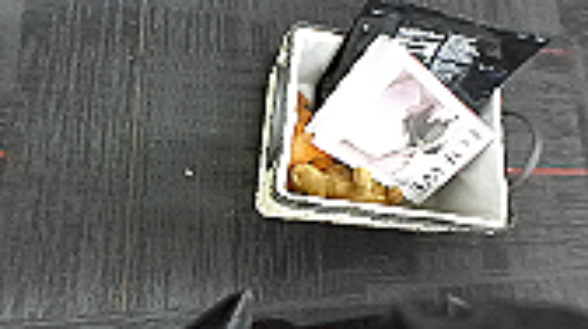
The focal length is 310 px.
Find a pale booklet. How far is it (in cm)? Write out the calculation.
Position in the image: (397, 131)
Edge pixels: (360, 167), (440, 84)
Size in pixels = √((440 - 360)² + (167 - 84)²) = 115 px
True size ≈ 16.6 cm
Distance = focal length × true size / size in pixels = 310 × 16.6 / 115 = 44.7 cm
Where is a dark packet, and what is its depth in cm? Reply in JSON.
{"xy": [439, 47], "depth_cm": 44.7}
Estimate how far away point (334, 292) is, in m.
0.587
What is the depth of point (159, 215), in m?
0.537
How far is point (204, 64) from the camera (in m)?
0.599
